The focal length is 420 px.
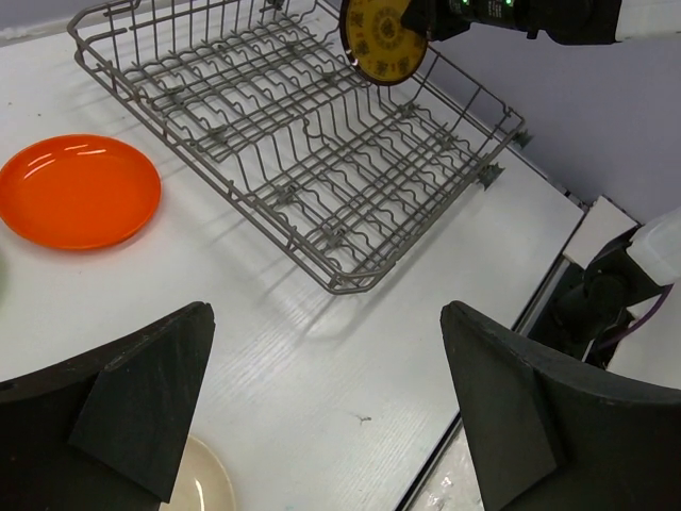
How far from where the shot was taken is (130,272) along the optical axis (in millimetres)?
419

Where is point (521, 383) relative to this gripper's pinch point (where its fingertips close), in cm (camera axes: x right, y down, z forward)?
(4.2, 0.9, -6.5)

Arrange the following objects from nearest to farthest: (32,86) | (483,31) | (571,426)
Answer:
1. (571,426)
2. (32,86)
3. (483,31)

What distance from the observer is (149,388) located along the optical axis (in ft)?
0.337

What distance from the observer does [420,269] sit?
531 mm

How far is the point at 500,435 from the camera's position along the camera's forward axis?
0.317 ft

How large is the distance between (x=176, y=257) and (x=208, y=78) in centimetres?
29.0

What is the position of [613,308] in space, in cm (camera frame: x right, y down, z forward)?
(30.2, 5.2, 46.2)

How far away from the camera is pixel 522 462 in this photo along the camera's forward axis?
0.276ft

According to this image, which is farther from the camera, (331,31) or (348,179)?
(331,31)

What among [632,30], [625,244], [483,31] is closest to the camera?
[632,30]

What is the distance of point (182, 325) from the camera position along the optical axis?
123mm

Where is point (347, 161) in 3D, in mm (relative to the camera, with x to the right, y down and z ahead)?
(5, -140, 581)

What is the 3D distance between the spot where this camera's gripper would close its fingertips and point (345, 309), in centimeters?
32.4

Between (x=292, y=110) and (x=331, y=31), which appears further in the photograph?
(x=331, y=31)

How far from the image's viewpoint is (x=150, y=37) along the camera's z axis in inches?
23.29

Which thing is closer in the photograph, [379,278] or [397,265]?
[379,278]

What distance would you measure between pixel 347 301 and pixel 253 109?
1.016ft

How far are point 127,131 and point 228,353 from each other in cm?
30.7

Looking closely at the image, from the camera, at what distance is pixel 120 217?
1.446 feet

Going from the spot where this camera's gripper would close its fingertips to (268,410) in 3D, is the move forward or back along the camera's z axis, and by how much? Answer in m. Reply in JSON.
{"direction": "forward", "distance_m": 0.243}

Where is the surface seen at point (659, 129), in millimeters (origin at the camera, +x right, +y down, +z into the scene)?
(477, -200, 622)

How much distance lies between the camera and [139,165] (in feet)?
1.548

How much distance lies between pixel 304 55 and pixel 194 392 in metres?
0.663

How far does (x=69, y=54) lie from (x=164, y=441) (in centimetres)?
61.5

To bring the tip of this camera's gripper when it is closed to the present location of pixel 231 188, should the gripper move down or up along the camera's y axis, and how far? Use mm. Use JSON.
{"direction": "up", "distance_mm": 88}

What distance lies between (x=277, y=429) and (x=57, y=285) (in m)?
0.248
